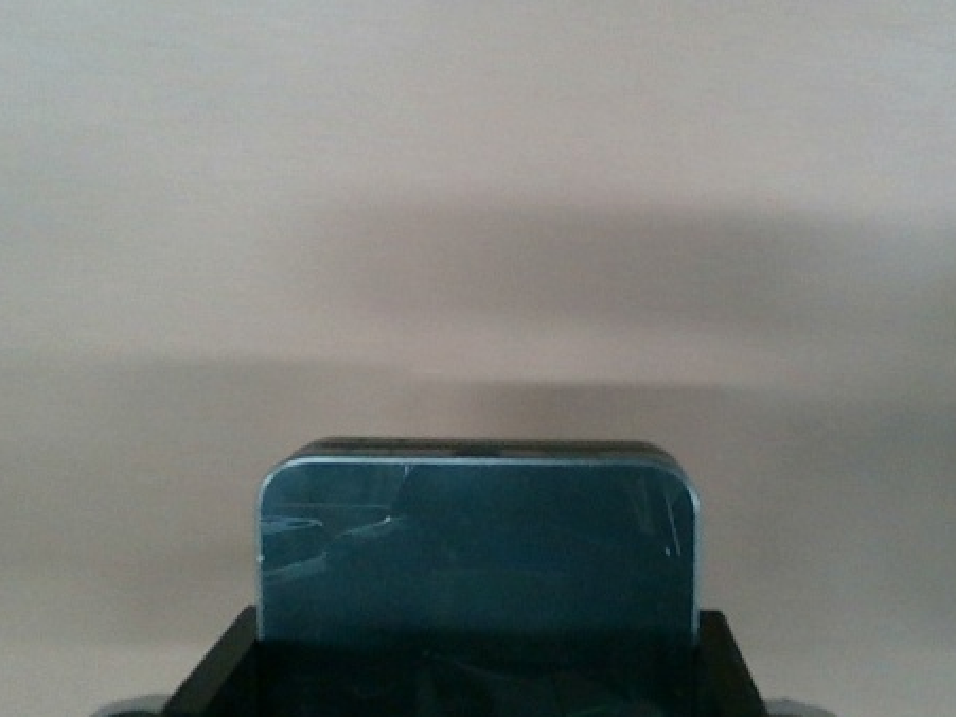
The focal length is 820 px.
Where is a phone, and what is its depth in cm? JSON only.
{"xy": [480, 605], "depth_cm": 13.0}
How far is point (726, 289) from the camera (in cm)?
22.9
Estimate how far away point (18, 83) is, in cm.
19.8
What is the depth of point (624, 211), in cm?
22.1
